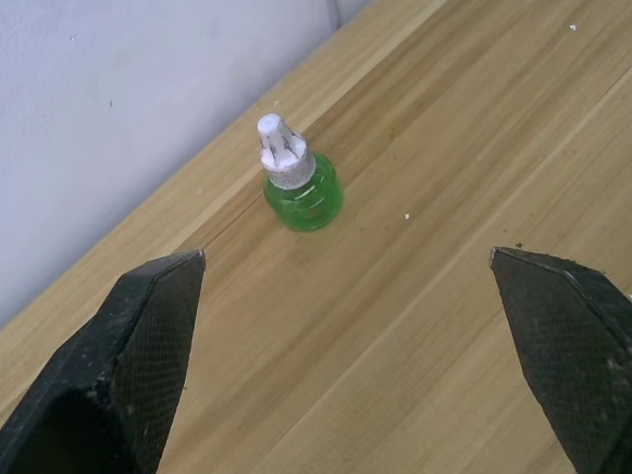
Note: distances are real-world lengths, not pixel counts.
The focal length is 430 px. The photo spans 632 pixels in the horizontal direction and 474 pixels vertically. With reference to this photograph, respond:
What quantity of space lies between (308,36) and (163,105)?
149 millimetres

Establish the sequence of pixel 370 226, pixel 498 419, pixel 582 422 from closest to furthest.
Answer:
pixel 582 422 → pixel 498 419 → pixel 370 226

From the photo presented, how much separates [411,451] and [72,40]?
0.993ft

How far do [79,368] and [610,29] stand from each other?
0.37 m

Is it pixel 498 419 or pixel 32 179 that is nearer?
pixel 498 419

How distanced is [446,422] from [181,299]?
18.6cm

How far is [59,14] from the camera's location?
242mm

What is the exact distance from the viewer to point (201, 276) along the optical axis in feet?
0.33

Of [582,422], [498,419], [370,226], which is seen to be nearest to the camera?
[582,422]

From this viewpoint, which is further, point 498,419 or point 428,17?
point 428,17

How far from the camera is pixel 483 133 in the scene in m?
0.29

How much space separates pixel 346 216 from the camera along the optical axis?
0.947 ft

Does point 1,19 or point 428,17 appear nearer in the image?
point 1,19

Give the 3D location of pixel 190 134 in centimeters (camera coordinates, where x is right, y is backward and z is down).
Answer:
(-10.5, -35.8, -8.6)

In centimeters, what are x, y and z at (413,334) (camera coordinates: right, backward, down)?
(5.5, -24.5, 5.5)

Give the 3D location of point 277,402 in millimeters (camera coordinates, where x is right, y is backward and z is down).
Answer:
(-22, -249, 95)

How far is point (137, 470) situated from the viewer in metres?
0.07

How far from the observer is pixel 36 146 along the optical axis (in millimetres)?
276

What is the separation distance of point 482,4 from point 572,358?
349mm

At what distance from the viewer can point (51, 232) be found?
320 millimetres

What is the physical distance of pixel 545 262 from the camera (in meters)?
0.08

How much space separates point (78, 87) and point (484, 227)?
0.887ft

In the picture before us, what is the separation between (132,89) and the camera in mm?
298
